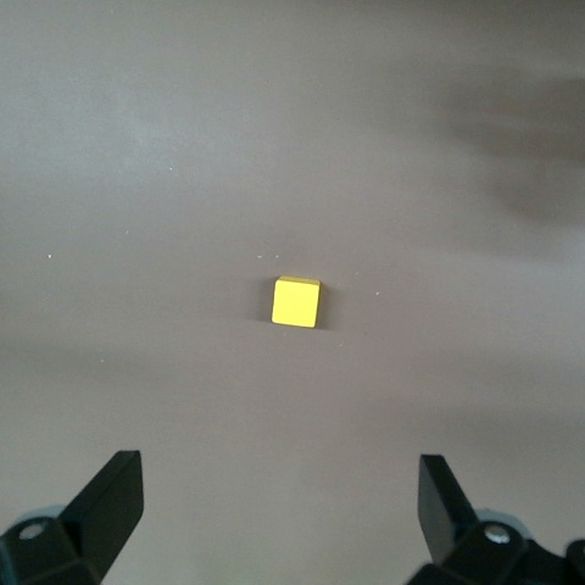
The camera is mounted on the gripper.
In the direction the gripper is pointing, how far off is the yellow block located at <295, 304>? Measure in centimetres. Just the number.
38.0
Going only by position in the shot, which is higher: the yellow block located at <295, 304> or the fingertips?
the yellow block located at <295, 304>
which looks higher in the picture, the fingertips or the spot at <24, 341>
the spot at <24, 341>
